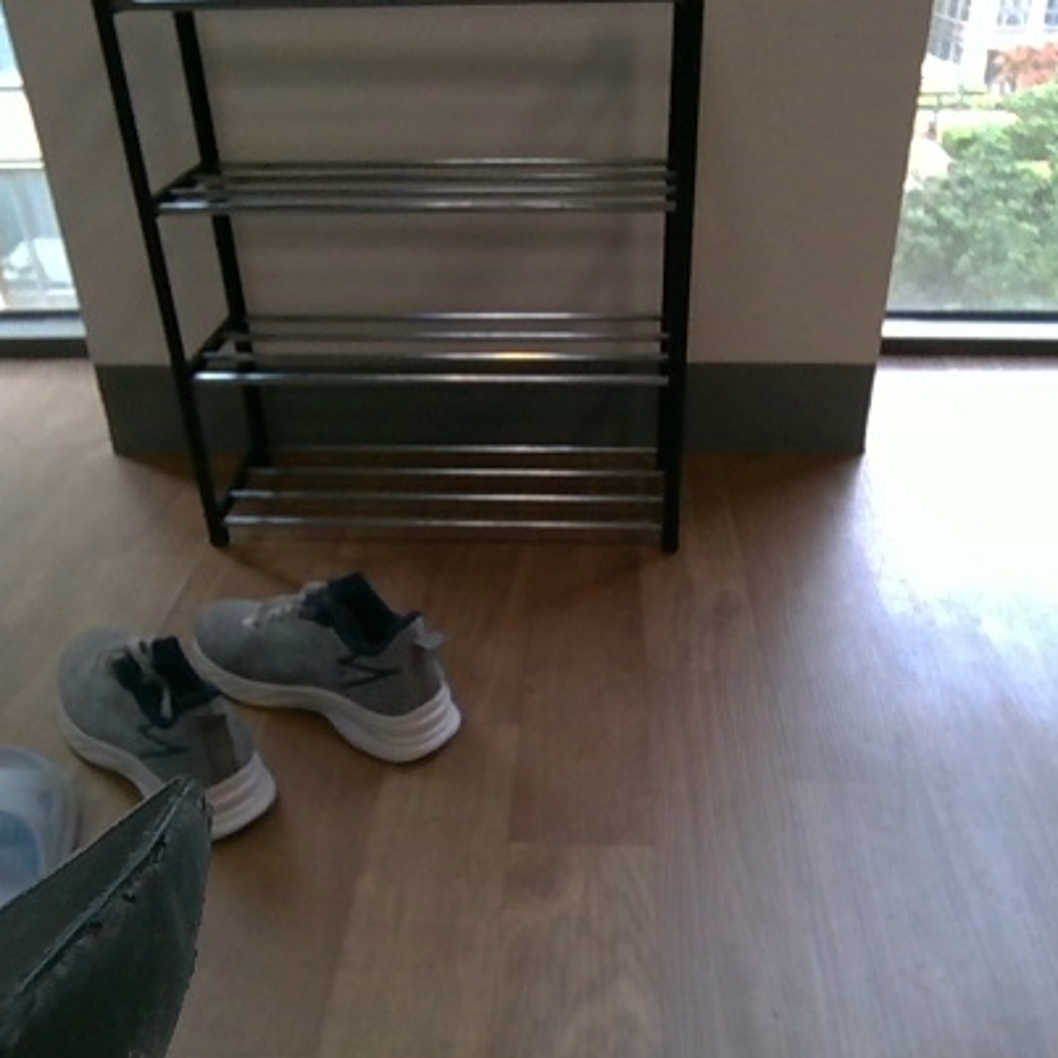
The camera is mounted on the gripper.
Q1. From where this photo was taken, how far away is the sneaker @ (325, 648)? Reply in plain English.
A1. The sneaker @ (325, 648) sits about 85.6 centimeters away.

Q2. Let's figure out how wide the sneaker @ (325, 648) is. Reply in plain English.
A2. Just about 11.3 centimeters.

